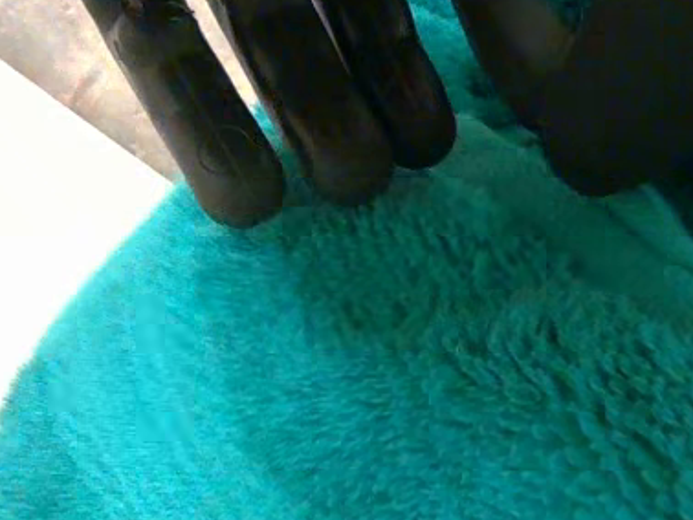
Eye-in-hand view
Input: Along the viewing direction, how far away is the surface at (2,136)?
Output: ~17 inches
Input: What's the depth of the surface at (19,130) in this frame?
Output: ~18 inches
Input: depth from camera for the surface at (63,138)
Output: ~19 inches
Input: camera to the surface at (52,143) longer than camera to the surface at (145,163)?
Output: No
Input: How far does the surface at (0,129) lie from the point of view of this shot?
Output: ~17 inches
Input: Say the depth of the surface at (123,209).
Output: ~19 inches
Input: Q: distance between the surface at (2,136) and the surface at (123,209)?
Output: ~3 inches
